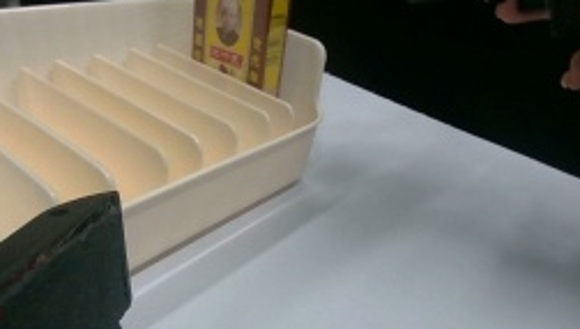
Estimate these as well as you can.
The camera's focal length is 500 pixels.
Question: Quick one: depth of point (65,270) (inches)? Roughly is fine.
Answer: Approximately 3 inches.

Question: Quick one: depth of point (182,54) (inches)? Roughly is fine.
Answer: Approximately 15 inches.

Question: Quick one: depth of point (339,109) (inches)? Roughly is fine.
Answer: Approximately 19 inches.

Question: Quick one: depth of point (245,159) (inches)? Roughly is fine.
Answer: Approximately 11 inches.

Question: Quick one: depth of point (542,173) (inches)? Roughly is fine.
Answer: Approximately 17 inches.

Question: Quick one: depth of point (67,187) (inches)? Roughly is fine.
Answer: Approximately 9 inches.

